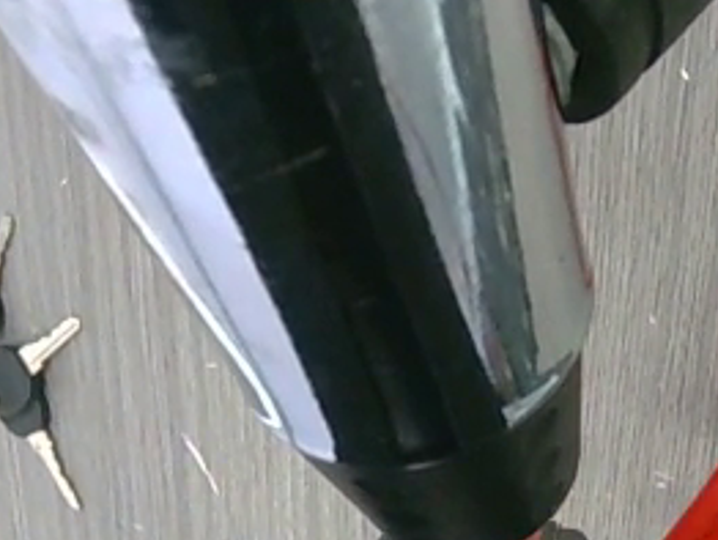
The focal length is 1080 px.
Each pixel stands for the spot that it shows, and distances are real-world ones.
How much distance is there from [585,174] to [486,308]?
0.686 feet

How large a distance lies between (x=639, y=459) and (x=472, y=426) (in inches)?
8.52

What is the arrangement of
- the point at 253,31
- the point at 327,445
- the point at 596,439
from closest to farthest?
the point at 253,31, the point at 327,445, the point at 596,439

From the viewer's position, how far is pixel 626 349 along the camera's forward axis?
27.9 centimetres

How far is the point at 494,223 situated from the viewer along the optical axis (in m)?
0.072

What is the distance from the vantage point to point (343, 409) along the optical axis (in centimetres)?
7.8

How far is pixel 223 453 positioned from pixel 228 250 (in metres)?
0.334

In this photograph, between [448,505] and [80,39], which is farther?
[448,505]

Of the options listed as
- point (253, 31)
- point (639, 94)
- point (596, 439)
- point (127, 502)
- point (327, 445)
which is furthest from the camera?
point (127, 502)

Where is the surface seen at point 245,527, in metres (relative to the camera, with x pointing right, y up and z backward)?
(-0.042, -0.095, -0.395)

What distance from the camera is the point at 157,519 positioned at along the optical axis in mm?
428

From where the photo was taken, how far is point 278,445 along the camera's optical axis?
373mm

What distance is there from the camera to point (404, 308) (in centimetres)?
7.2

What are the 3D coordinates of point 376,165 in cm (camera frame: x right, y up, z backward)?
(0.1, 0.6, -6.5)

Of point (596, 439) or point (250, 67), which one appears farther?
point (596, 439)

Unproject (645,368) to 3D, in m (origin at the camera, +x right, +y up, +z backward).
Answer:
(0.075, -0.026, -0.277)

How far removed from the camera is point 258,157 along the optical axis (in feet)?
0.206

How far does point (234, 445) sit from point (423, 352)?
0.321 m

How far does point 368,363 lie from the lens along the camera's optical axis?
0.074m

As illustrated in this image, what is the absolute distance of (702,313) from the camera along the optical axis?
10.37 inches

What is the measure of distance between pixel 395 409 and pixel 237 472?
322 mm

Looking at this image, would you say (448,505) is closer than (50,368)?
Yes
